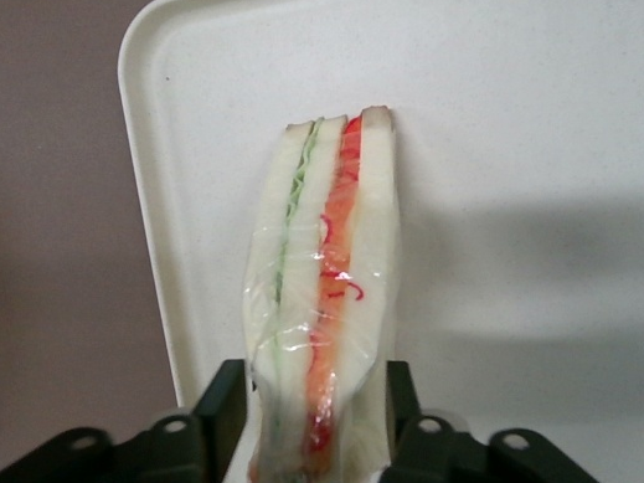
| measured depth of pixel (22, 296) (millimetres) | 280 |
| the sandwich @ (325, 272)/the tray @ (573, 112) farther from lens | tray |
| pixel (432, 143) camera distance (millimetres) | 199 |
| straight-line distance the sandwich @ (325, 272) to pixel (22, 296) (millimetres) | 213 |
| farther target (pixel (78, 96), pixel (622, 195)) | pixel (78, 96) |
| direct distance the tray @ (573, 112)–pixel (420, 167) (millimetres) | 64 |
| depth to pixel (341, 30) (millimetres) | 201 |
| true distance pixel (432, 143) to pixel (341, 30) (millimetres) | 62 |
